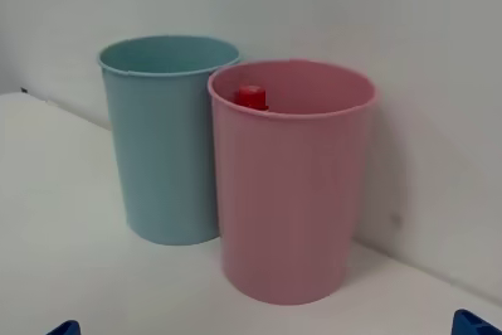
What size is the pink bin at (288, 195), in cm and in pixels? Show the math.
Actual size ≈ 26.5 cm
Edge pixels: (290, 59), (308, 301)
Size in the image = √((308 − 290)² + (301 − 59)²) = 243 px
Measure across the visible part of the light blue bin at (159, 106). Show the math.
Actual size ≈ 26.3 cm
Edge pixels: (168, 37), (168, 243)
Size in the image = 243 − 37 = 206 px
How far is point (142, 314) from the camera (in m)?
0.52
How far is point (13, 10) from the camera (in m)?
0.96
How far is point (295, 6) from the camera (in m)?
0.56
